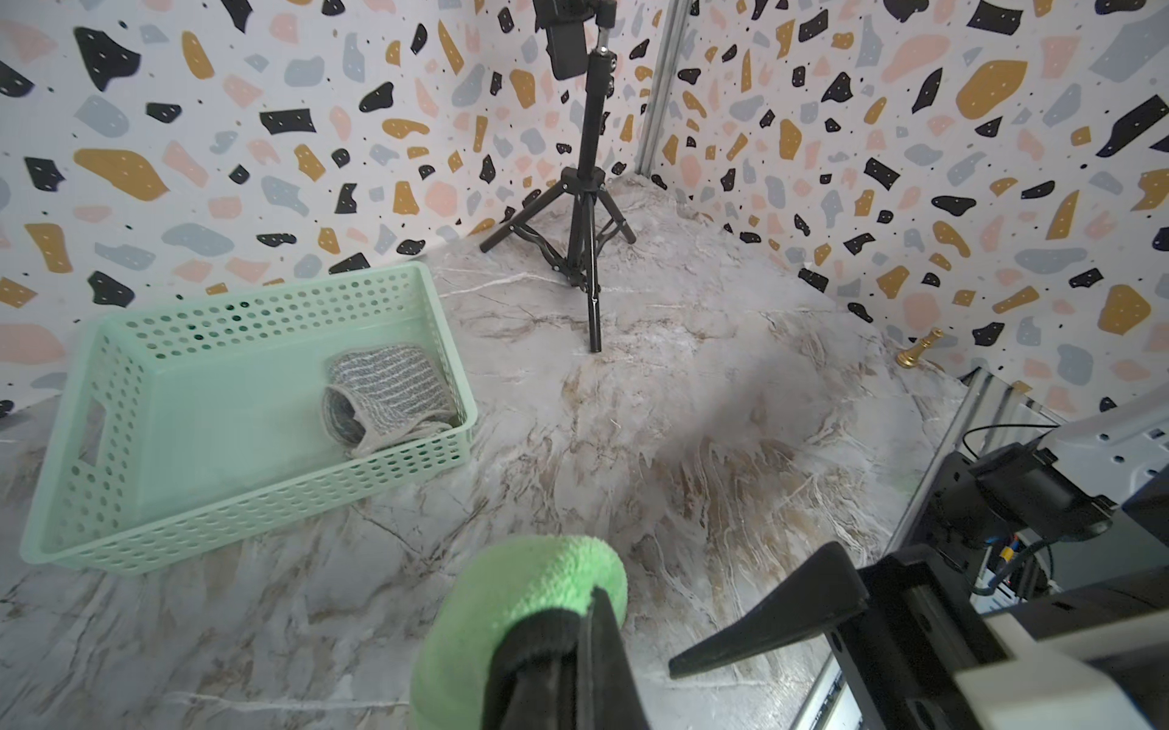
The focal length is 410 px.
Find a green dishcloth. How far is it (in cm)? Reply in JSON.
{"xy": [530, 573], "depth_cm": 8.5}
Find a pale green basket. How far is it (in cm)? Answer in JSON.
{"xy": [192, 454], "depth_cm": 42.4}
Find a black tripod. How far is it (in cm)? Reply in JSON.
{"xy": [582, 180], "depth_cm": 53.9}
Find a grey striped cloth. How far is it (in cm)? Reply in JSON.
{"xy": [363, 424], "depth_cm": 35.0}
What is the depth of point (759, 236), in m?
0.83
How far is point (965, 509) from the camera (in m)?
0.46
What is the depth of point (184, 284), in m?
0.48
